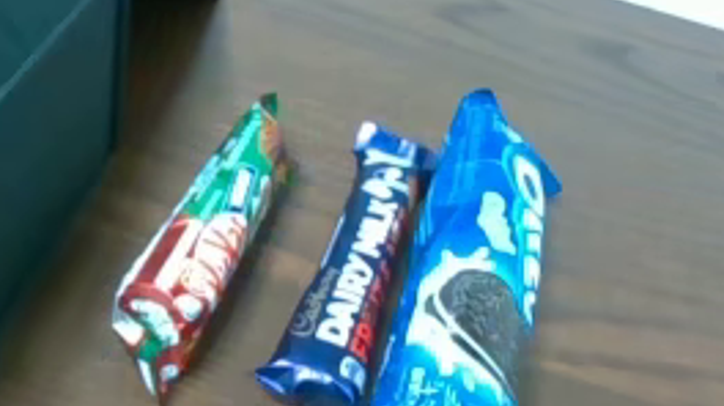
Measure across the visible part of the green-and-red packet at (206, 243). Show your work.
Real size ≈ 2.7 cm
Opposite edges: (168, 223), (240, 261)
Size in the image = √((240 - 168)² + (261 - 223)²) = 81 px
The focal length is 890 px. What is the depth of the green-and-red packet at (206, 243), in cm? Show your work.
Depth = focal length × real size / size in the image = 890 × 2.7 / 81 = 29.7 cm
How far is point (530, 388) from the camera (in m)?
0.317
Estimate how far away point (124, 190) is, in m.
0.350
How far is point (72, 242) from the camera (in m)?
0.324
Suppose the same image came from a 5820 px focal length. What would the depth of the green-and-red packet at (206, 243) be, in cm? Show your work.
Depth = focal length × real size / size in the image = 5820 × 2.7 / 81 = 194.0 cm
